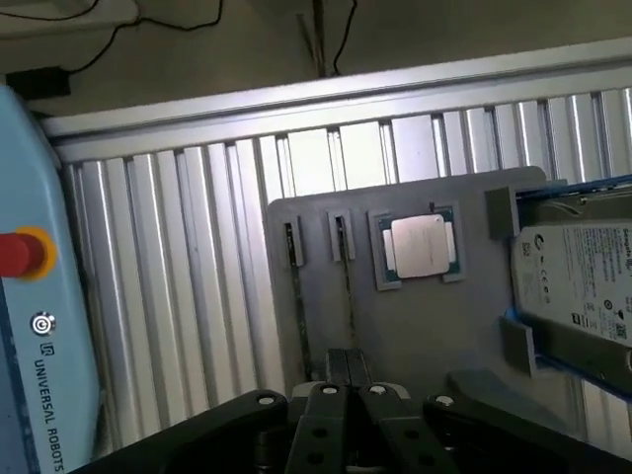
Operator: open gripper how much for the square silver processor at pixel x=420, y=242? (Unit: centimetres) Return JSON.
Robot: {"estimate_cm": 3.8}
Operator: Depth estimate for the square silver processor at pixel x=420, y=242, please. (Unit: centimetres) Return JSON.
Robot: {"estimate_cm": 27.4}
